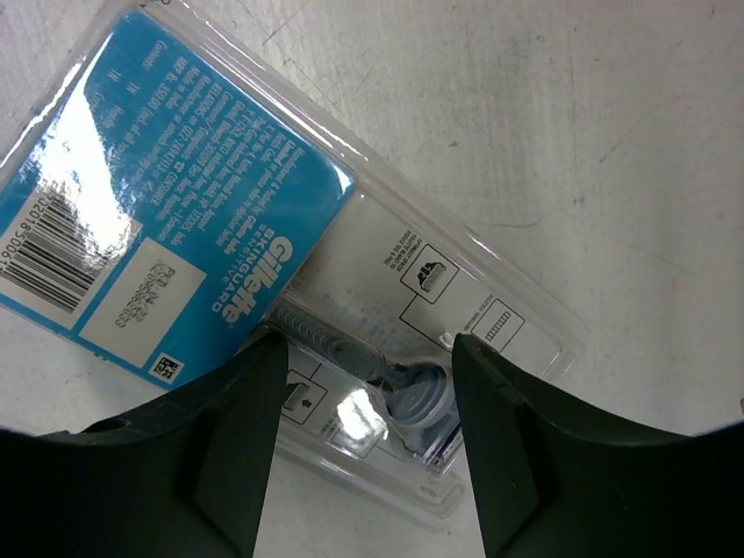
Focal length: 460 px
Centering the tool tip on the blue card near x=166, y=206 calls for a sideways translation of 5.0 centimetres to the left.
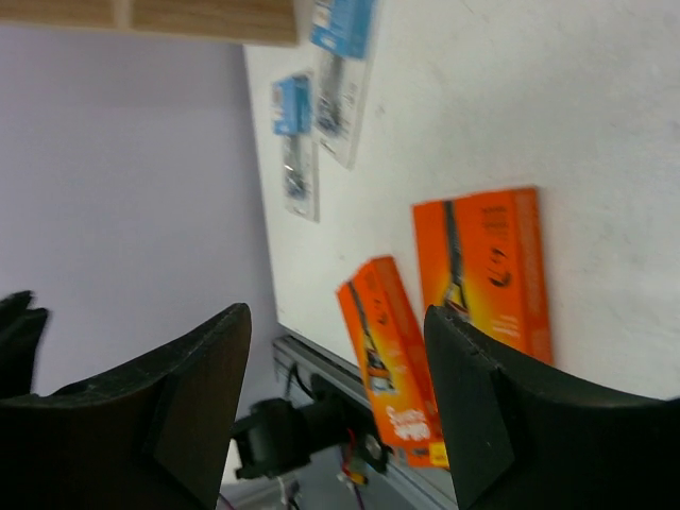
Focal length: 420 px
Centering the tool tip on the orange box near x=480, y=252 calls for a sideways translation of 9.9 centimetres to the right.
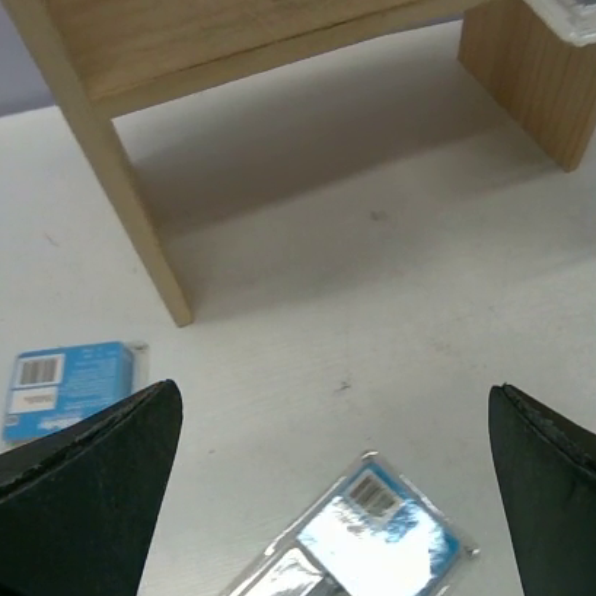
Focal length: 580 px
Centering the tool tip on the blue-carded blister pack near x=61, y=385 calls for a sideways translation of 21.2 centimetres to the left.
